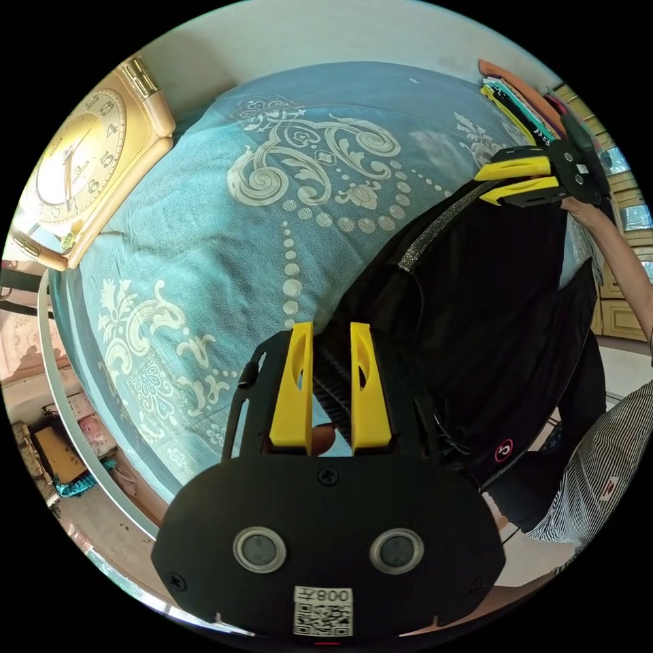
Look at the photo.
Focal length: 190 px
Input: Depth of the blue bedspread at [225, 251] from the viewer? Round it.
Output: approximately 0.20 m
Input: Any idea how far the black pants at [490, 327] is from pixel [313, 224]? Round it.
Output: approximately 0.26 m
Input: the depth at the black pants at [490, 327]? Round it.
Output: approximately 0.20 m
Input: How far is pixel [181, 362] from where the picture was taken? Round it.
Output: approximately 0.21 m
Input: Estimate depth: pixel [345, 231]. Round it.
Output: approximately 0.21 m
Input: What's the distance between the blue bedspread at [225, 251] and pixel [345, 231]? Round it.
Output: approximately 0.14 m
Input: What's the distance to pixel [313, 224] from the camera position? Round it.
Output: approximately 0.20 m
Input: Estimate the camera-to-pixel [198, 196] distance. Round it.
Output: approximately 0.19 m
